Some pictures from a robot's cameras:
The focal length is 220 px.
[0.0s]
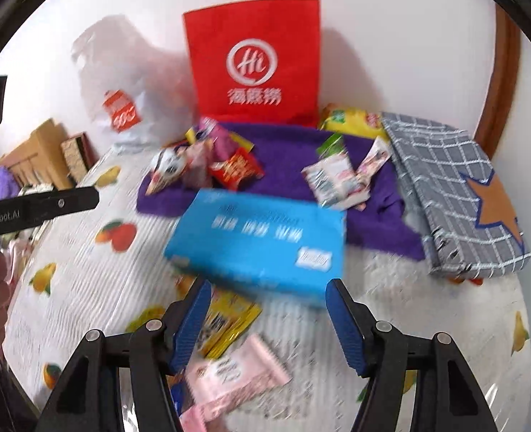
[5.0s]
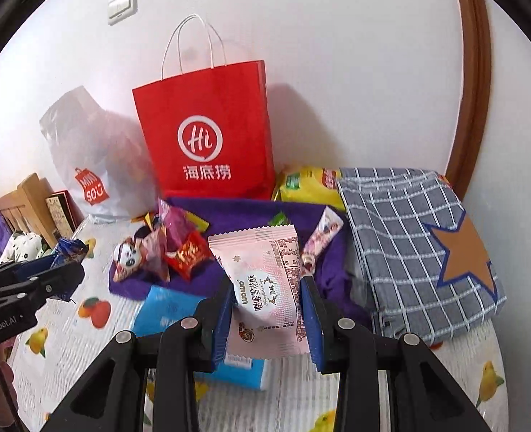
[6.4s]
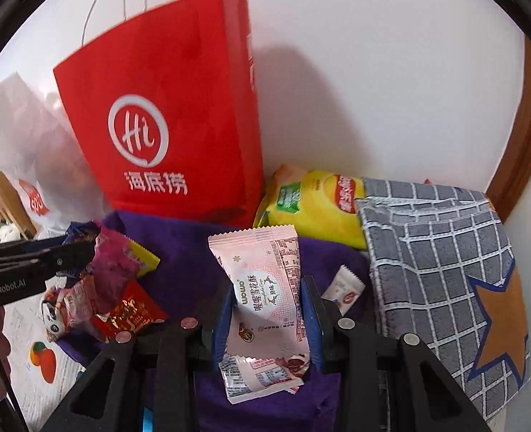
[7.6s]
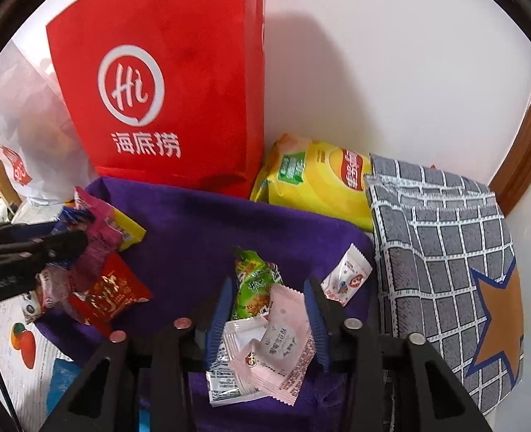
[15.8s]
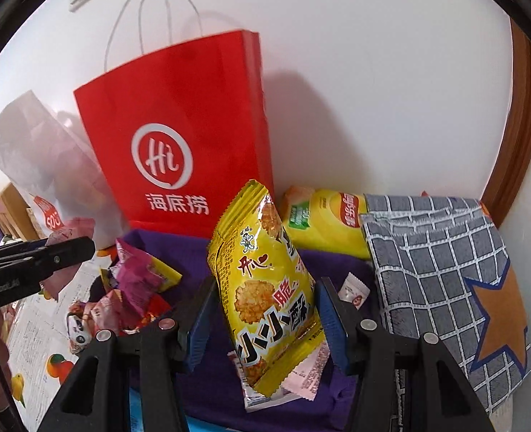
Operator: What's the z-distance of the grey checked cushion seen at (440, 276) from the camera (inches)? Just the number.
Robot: 8.5
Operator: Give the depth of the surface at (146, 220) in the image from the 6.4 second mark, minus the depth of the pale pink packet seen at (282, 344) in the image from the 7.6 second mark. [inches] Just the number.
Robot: 5.7
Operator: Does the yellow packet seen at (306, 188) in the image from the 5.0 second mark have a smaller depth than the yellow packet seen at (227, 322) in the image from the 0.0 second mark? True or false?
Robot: False.
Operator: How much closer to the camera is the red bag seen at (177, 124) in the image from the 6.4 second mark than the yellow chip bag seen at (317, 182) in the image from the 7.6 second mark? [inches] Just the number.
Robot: 2.3
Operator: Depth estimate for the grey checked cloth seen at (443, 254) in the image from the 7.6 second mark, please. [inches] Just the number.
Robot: 7.6
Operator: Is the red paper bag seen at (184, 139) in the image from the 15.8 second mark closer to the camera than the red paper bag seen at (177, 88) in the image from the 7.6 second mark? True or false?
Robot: False.
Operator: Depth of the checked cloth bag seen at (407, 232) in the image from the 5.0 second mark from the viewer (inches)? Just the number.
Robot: 12.5
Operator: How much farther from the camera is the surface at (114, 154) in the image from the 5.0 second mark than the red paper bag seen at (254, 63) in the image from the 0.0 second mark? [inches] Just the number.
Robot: 1.9
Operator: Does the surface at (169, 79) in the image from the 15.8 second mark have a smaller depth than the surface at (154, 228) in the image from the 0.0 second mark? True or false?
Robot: True.
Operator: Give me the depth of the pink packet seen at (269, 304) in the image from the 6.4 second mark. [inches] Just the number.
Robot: 4.5
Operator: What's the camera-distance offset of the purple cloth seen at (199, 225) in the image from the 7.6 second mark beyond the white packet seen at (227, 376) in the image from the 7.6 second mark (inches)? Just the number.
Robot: 4.1
